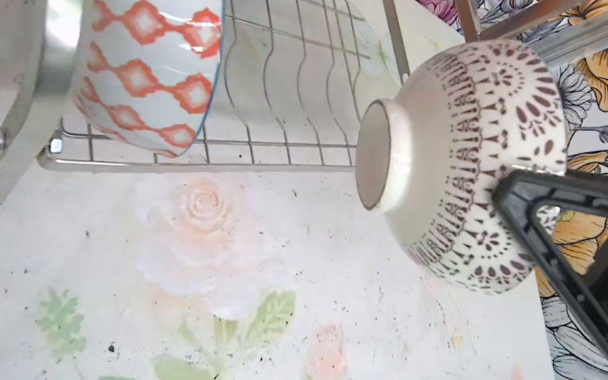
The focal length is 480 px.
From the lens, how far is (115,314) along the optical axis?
0.958 feet

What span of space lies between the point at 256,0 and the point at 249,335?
0.268m

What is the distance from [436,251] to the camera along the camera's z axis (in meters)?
0.203

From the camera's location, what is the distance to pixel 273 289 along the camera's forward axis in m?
0.371

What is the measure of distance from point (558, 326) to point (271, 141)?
59.4cm

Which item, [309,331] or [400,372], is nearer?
[309,331]

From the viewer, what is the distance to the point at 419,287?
49.7 cm

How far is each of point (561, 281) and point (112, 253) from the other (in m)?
0.243

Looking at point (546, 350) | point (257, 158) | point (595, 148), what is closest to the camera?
point (257, 158)

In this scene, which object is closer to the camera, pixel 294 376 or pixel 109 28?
pixel 109 28

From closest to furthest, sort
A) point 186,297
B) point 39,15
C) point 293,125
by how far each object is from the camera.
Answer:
point 39,15, point 186,297, point 293,125

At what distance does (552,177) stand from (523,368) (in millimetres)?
527

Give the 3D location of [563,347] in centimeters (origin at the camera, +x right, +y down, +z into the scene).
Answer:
(40.7, 22.8, 72.7)

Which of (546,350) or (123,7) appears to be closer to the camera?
(123,7)

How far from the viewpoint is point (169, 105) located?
0.204m

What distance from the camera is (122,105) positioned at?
20.3cm

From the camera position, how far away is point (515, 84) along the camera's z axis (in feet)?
0.601

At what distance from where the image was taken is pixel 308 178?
0.424 m

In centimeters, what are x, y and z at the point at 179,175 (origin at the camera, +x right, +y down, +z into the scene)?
(-8.4, -1.1, 34.0)

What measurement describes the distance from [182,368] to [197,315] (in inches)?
1.22

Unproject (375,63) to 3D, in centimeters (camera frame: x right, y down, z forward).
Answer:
(8.3, -13.8, 54.0)

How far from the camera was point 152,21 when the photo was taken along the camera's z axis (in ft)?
0.614

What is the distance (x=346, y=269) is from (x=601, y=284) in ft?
0.847
